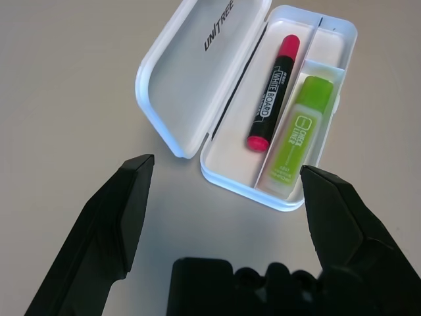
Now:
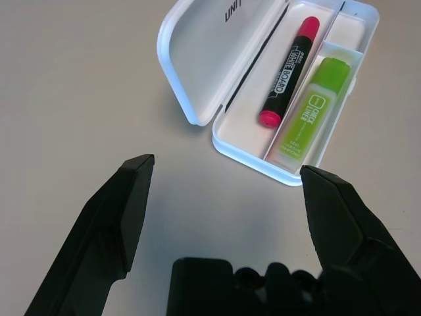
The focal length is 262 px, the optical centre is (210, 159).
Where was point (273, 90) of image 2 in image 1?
[258, 114]
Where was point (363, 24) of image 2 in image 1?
[342, 38]
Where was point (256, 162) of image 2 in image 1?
[247, 190]
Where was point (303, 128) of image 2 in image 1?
[292, 152]
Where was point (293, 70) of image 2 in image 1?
[277, 91]
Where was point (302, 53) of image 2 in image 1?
[284, 74]
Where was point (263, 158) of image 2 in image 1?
[254, 186]
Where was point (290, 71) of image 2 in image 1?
[274, 93]
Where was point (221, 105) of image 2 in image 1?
[207, 133]
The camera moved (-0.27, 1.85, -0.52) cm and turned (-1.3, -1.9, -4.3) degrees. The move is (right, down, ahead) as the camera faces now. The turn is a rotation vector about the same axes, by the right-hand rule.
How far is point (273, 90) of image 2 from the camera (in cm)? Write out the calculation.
Match in image 1: (258, 114)
Lens distortion: small
Without the rotation = (258, 114) rotated by (1.3, 1.9, 4.3) degrees = (271, 112)
Shift in y = 112 − 90 = 22 px
Pixels from centre = 112 − 159 = -47 px
Depth = (focal length × move down − pixels from centre × move ahead) / shift = (262 × 1.85 − (-47) × (-0.52)) / 22 = (484.7 − 24.44) / 22 = 460.26 / 22 = 20.9 cm
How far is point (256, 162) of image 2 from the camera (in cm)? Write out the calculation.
Match in image 1: (247, 190)
Lens distortion: small
Without the rotation = (247, 190) rotated by (1.3, 1.9, 4.3) degrees = (254, 187)
Shift in y = 187 − 162 = 25 px
Pixels from centre = 187 − 159 = 28 px
Depth = (focal length × move down − pixels from centre × move ahead) / shift = (262 × 1.85 − 28 × (-0.52)) / 25 = (484.7 − (-14.56)) / 25 = 499.26 / 25 = 20.0 cm
